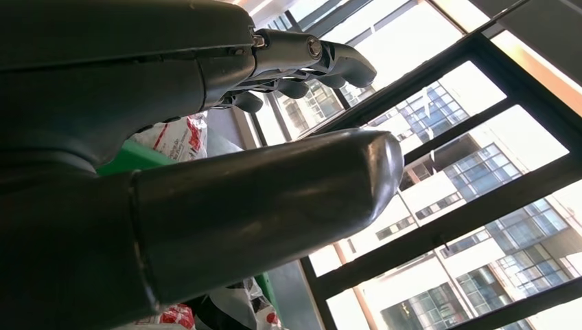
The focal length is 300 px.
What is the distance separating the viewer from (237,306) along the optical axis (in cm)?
29.8
